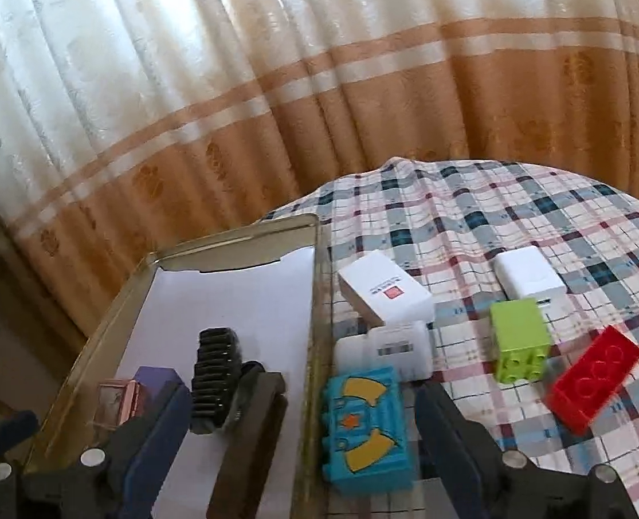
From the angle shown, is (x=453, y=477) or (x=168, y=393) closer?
(x=453, y=477)

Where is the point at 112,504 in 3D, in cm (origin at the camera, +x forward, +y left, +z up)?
(5.2, 4.5, -5.2)

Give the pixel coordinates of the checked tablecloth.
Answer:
(584, 470)

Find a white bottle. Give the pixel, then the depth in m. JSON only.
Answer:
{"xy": [389, 349], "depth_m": 0.193}

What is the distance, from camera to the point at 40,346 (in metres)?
0.988

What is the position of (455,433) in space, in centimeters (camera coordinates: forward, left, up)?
(7.9, -3.6, -4.5)

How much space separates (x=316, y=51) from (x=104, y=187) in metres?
0.545

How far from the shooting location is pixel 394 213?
367mm

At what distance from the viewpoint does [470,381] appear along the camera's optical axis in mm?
191

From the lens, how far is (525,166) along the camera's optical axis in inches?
14.32

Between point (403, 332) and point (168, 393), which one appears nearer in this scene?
point (168, 393)

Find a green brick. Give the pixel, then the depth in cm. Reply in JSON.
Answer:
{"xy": [521, 338], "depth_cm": 17.0}

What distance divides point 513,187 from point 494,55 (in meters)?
0.325

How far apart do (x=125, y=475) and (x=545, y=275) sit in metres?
0.256

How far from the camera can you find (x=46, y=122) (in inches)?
22.56

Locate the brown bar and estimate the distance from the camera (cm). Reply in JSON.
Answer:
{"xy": [249, 461], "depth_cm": 15.6}

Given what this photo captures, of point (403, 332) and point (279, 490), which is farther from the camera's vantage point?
point (403, 332)

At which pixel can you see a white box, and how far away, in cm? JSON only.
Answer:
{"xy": [383, 286], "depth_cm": 25.1}

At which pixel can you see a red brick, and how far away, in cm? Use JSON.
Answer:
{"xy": [595, 375], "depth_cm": 14.0}

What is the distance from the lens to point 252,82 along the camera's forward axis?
0.546 meters

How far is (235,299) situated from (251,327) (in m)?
0.047

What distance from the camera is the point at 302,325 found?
0.267 metres

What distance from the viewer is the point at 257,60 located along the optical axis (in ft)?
1.767
